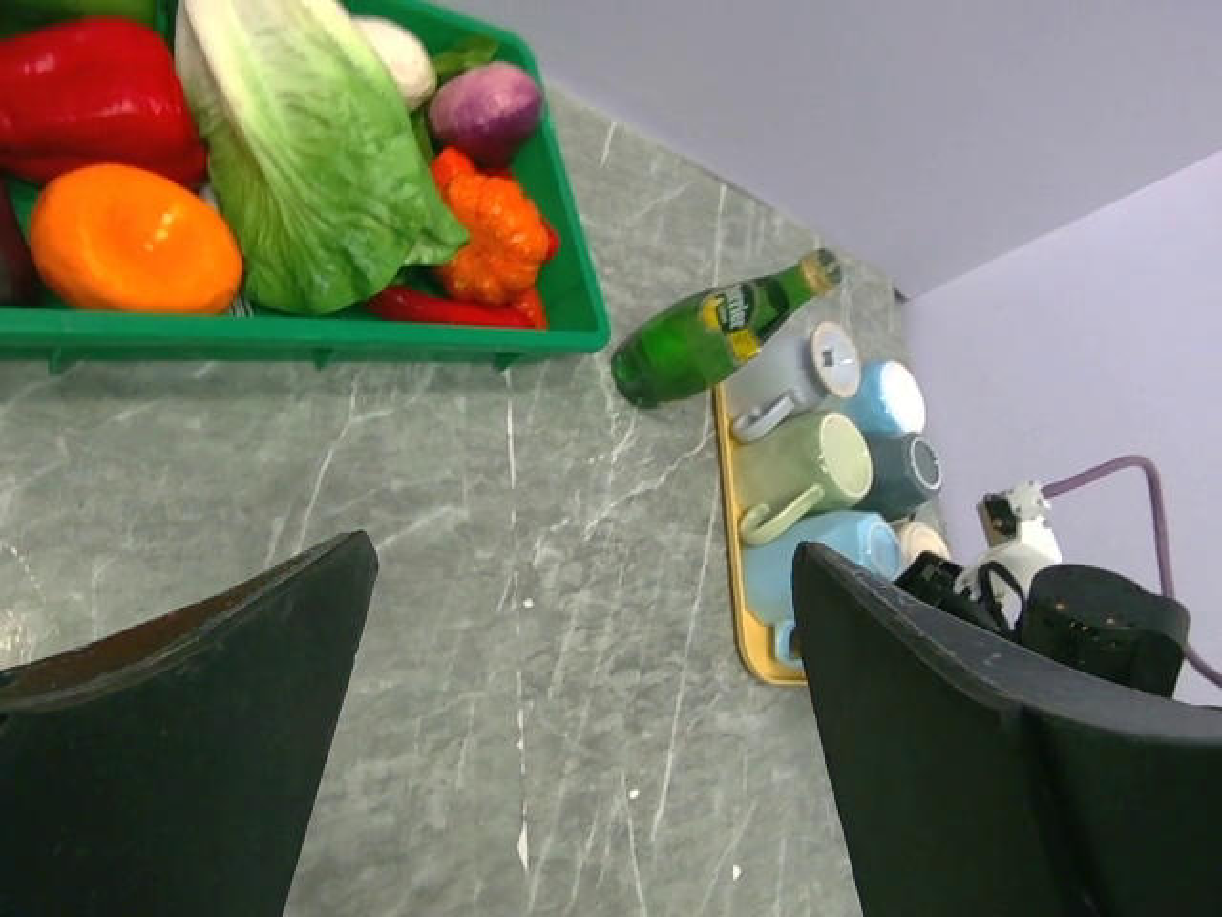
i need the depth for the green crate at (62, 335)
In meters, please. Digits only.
0.299
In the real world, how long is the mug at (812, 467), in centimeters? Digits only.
11.3
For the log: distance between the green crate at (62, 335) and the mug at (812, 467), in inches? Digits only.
18.7
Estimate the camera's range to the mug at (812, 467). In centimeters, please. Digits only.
57.8
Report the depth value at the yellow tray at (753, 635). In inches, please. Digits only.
23.5
